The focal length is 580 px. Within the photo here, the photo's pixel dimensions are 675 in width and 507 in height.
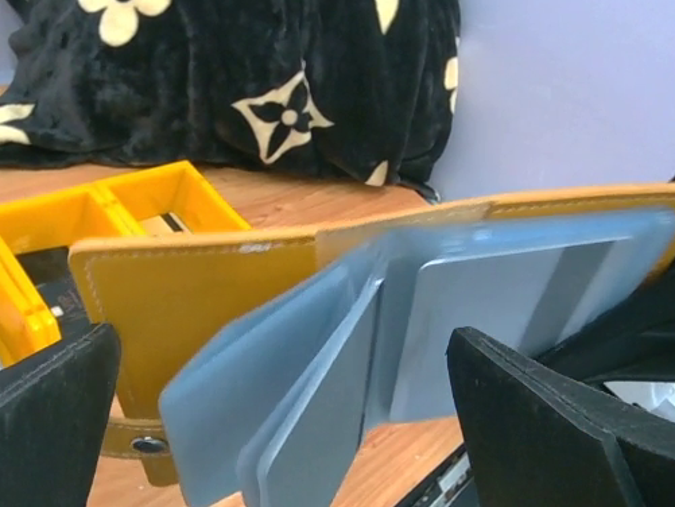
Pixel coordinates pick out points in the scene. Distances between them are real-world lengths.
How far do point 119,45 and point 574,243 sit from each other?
0.61 m

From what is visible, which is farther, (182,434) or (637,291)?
(637,291)

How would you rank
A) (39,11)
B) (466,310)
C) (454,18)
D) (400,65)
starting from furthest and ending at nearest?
(454,18), (400,65), (39,11), (466,310)

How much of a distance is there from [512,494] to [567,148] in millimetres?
838

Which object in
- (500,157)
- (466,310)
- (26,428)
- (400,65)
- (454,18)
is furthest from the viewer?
(500,157)

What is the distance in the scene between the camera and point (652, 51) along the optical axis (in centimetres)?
77.2

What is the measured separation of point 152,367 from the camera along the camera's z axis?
150mm

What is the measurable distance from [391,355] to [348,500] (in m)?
0.42

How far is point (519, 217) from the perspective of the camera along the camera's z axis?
0.14m

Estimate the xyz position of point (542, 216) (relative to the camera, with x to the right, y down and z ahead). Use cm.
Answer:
(4.9, -0.9, 14.5)

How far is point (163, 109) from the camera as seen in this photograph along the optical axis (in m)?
0.67

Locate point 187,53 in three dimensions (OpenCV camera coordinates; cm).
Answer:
(-17.0, -22.6, 64.4)

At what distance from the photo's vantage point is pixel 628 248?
5.94 inches

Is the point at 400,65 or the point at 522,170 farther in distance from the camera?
the point at 522,170

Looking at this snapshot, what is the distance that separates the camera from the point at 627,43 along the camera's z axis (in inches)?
30.95

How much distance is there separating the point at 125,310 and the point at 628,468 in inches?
4.26

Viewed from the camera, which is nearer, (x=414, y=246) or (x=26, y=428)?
(x=26, y=428)

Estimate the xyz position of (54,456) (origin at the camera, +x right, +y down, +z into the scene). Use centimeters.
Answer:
(-5.4, 3.8, 10.5)

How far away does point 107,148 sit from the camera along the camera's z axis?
69.1 centimetres

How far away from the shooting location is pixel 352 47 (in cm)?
74.9

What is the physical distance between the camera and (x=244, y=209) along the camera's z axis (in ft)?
2.48

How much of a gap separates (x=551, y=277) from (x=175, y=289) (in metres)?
0.09

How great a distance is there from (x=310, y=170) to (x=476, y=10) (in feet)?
1.18
